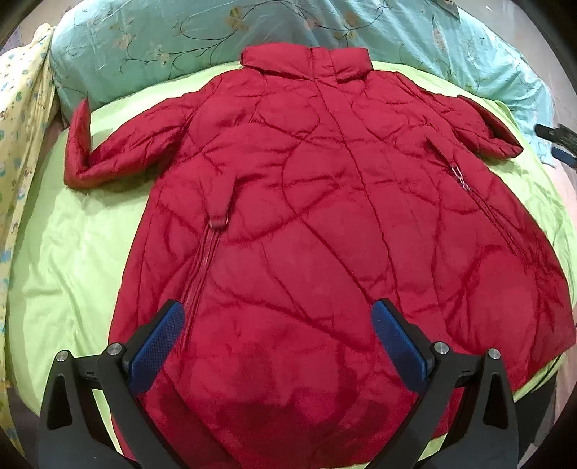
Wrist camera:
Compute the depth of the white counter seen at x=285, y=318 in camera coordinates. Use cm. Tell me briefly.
The camera can't see the white counter from here.
